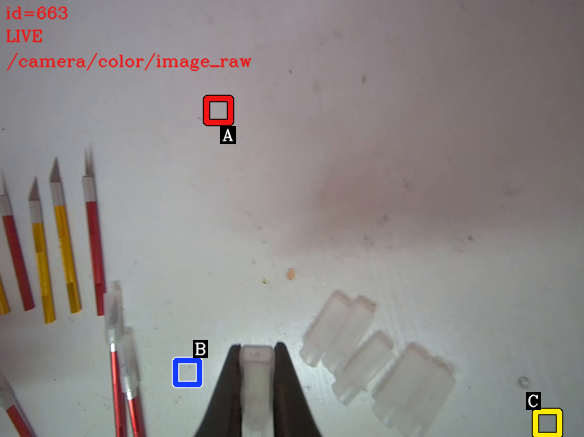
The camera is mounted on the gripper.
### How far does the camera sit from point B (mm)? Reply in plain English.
Point B sits about 189 millimetres away.

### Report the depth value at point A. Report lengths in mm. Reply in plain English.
I'd say 167 millimetres.

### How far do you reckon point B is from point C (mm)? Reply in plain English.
It comes to 218 millimetres.

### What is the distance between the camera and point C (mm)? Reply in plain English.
About 143 millimetres from the camera.

